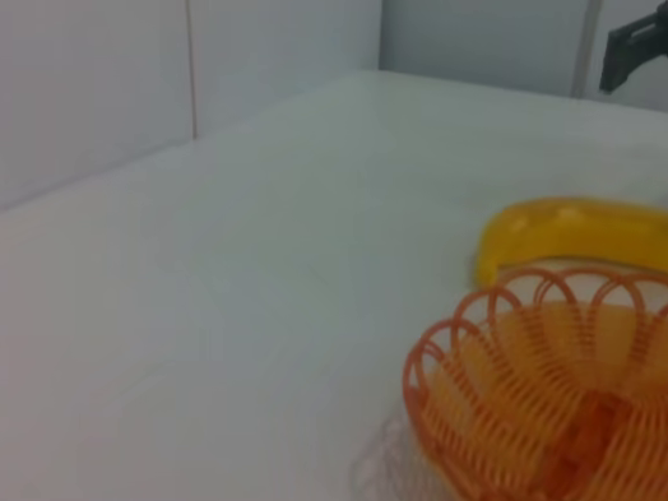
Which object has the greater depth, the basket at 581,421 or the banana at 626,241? the banana
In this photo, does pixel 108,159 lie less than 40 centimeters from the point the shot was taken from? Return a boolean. false
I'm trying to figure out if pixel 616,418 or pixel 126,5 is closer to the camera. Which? pixel 616,418
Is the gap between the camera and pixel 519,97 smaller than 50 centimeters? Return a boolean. false
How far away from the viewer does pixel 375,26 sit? ~94.4 centimeters
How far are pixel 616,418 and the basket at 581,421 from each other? ~1.5 centimeters
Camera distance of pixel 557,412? ~33.7 centimeters
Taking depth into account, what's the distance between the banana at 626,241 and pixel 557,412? ~17.8 centimeters
